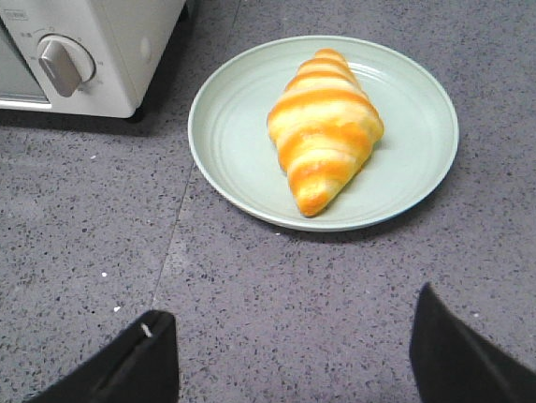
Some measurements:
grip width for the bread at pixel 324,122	3 in.
